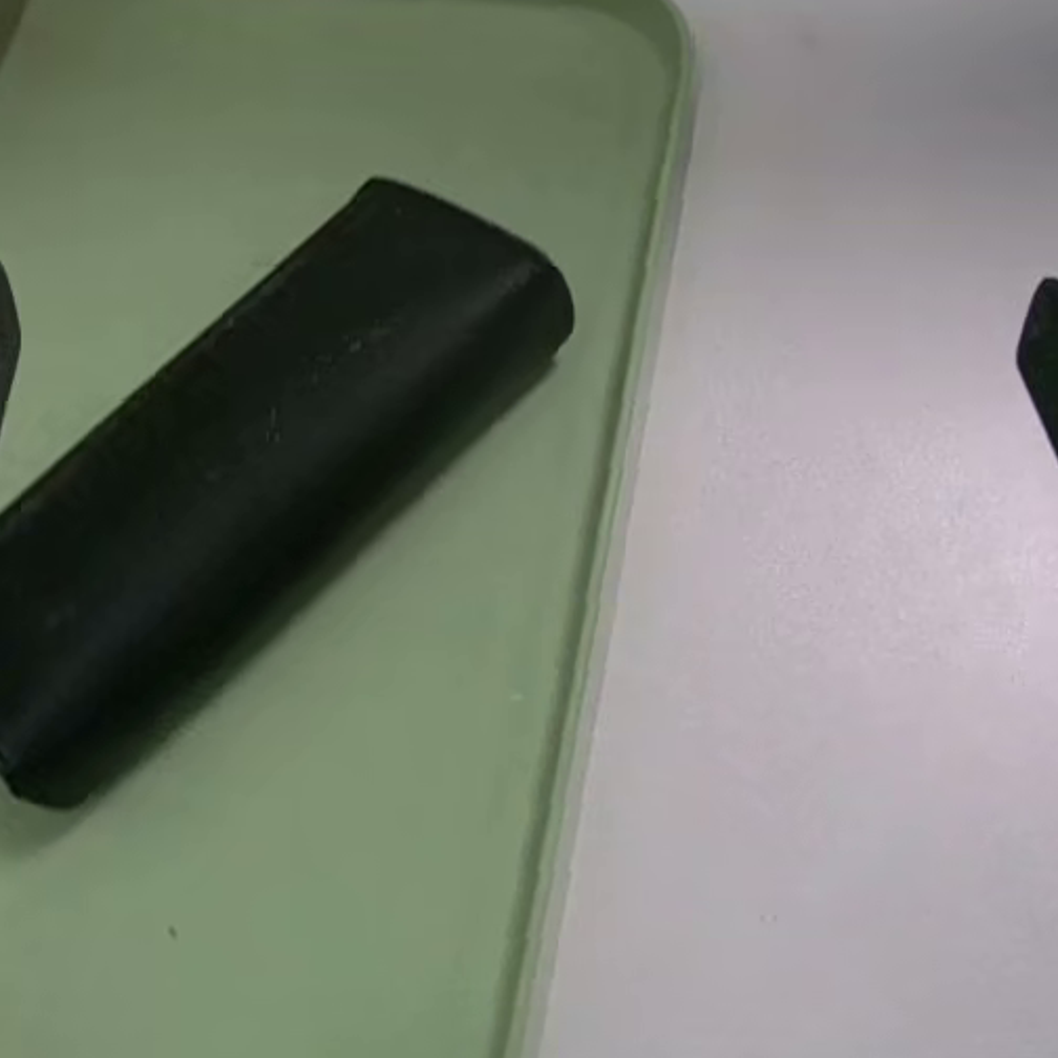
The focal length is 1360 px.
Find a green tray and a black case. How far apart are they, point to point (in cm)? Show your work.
Green tray: at (131, 106), depth ≈ 43.4 cm
Black case: at (307, 410), depth ≈ 33.2 cm
Gap in the image plane ≈ 11.4 cm
Depth gap = 43.4 − 33.2 = 10.2 cm
Straight-line distance = √(gap in the image plane² + depth gap²) = √(11.4² + 10.2²) = 15.3 cm
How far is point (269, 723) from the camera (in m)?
0.340
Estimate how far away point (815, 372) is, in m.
0.358
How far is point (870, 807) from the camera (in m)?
0.309
